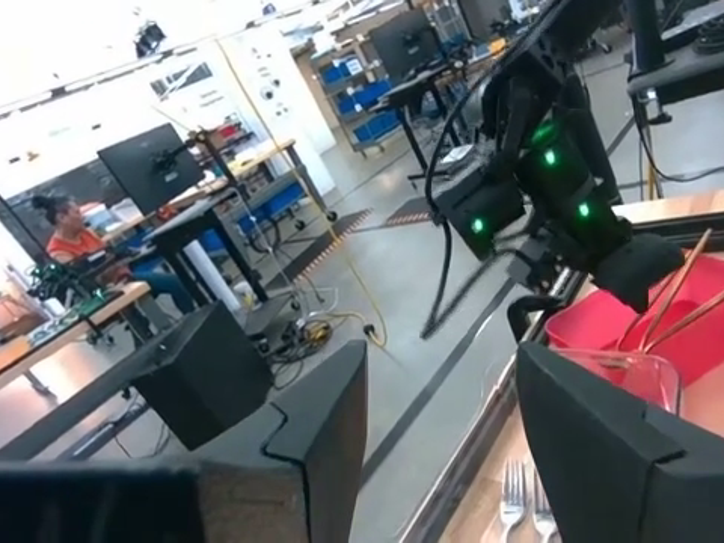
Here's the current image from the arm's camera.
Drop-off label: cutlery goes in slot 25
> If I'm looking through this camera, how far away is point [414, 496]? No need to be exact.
1.6 m
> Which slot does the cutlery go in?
Slot 25.
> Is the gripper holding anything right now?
No, the jaws are open with nothing between them.
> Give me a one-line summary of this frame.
A tilted view past open black gripper jaws into a workshop, with another black robot arm with green lights, a table holding forks and a red bin, and a person seated at a bench.
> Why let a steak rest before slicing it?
Resting helps the meat hold on to its juices when you cut it.
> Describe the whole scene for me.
The camera is tilted and looks out over a workshop with a grey floor, workbenches, monitors, blue bins on shelves and loose cables. On the right, a black robot arm with green lights is over a wooden table with a red bin, a clear container and forks. A person in an orange top sits at a bench on the left.
